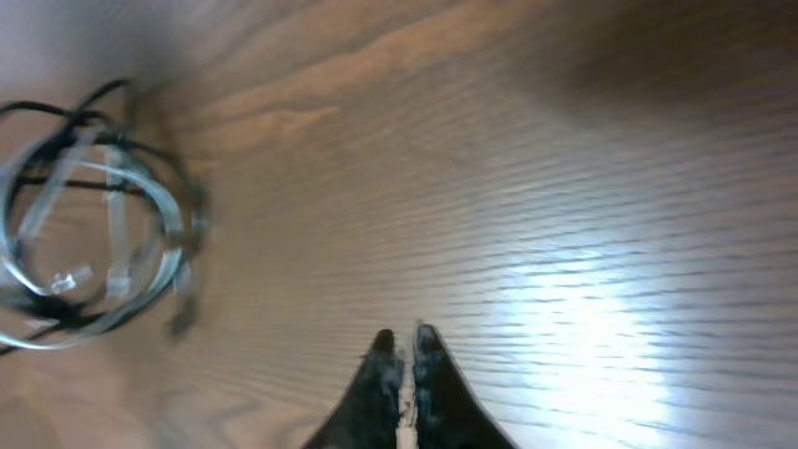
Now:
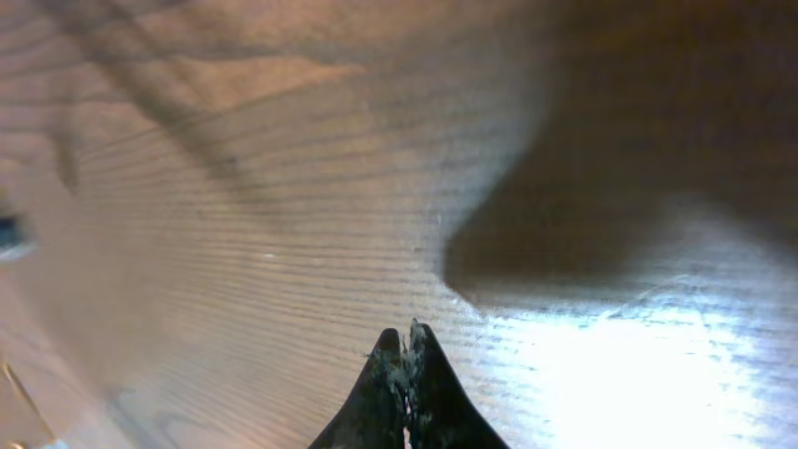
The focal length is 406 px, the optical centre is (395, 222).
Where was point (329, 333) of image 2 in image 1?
[235, 289]
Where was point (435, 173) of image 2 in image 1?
[253, 200]
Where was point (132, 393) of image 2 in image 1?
[140, 387]
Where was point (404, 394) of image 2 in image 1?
on the gripper
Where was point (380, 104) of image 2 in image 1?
[232, 175]
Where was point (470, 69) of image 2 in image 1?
[253, 160]
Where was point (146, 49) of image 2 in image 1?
[147, 158]
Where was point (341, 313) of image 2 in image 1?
[237, 275]
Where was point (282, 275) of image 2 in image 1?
[212, 261]
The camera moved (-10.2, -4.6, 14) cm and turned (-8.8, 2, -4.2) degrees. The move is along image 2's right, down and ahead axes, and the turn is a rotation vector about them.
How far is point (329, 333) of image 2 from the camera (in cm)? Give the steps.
Match in image 1: (235, 289)
Lens distortion: small
Without the rotation = (235, 289) rotated by (8.8, -2, 4.2) degrees = (218, 214)
Parallax in y = 214 - 333 = -119 px
Pixels from centre = 214 - 222 = -8 px
Depth = (focal length · move down - pixels from centre · move ahead) / parallax = (406 · (-4.6) - (-8) · 14) / (-119) = (-1867.6 - (-112)) / (-119) = -1755.6 / (-119) = 14.8 cm
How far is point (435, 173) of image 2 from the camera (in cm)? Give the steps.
Match in image 1: (253, 200)
Lens distortion: small
Without the rotation = (253, 200) rotated by (8.8, -2, 4.2) degrees = (238, 124)
Parallax in x = 238 - 435 = -197 px
Pixels from centre = 238 - 395 = -157 px
Depth = (focal length · move right - pixels from centre · move ahead) / parallax = (406 · (-10.2) - (-157) · 14) / (-197) = (-4141.2 - (-2198)) / (-197) = -1943.2 / (-197) = 9.9 cm
